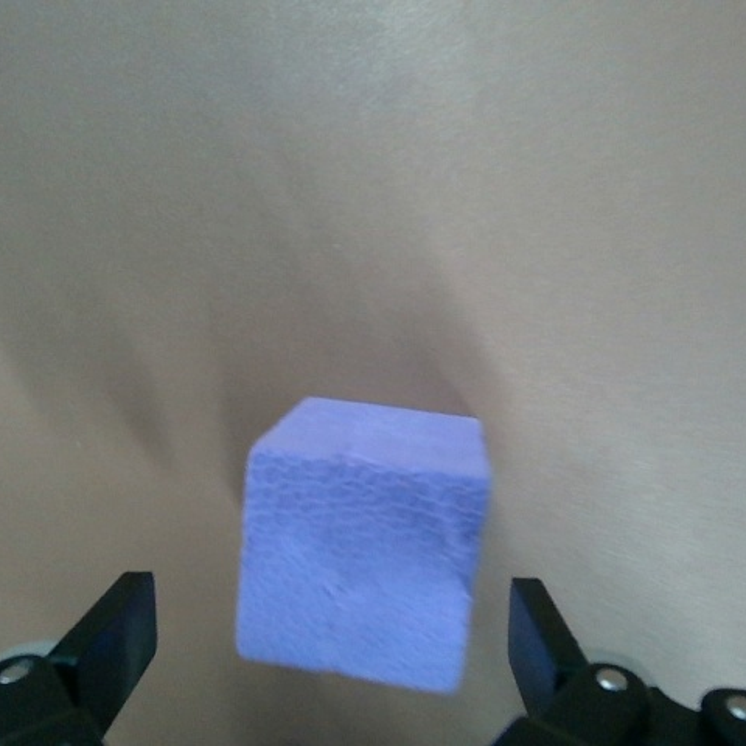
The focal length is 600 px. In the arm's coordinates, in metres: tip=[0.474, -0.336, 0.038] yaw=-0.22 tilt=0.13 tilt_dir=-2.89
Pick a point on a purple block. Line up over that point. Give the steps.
Purple block: at (364, 493)
Where the gripper would land: (333, 607)
Gap right in the image ≈ 0.011 m
Gap up in the image ≈ 0.038 m
Image right, in the arm's axes = (cos(yaw), sin(yaw)) = (cos(-0.22), sin(-0.22)) = (0.976, -0.218)
Image up, in the arm's axes = (-sin(yaw), cos(yaw)) = (0.218, 0.976)
Move = gap right × image right + gap up × image up = 0.011 × (0.976, -0.218) + 0.038 × (0.218, 0.976) = (0.019, 0.035) m
Goal = tip + move = (0.474, -0.336) + (0.019, 0.035) = (0.493, -0.301) m
Distance to move = √(0.019² + 0.035²) = 0.040 m
Already lined up (within 0.02 m)? 0.040 ≥ 0.02, so no
